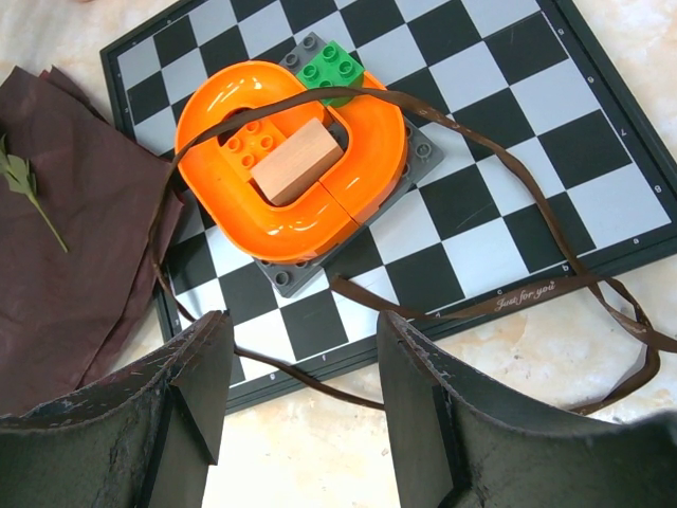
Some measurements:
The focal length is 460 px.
By my estimate, the surface at (463, 116) is 277 mm from the camera.
By my estimate, the surface at (571, 427) is 60 mm from the camera.
By my estimate, the surface at (339, 240) is 267 mm from the camera.
By my estimate, the surface at (452, 320) is 257 mm from the camera.
By my estimate, the surface at (112, 313) is 324 mm from the camera.
